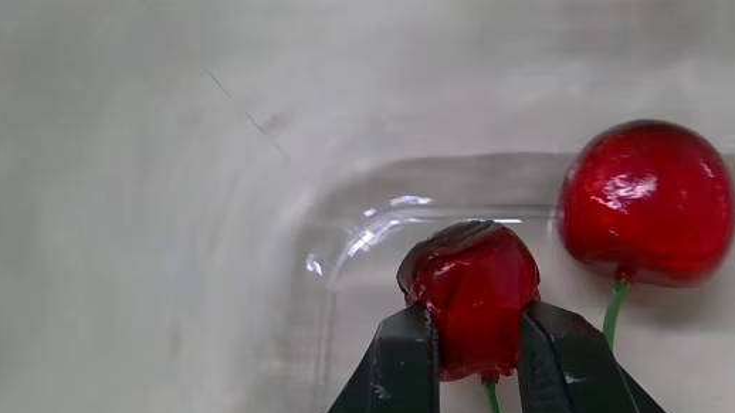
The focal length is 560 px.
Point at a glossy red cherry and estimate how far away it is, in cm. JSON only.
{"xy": [473, 274], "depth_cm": 9.2}
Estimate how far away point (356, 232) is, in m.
0.125
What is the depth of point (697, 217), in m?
0.094
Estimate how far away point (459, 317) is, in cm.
9.2
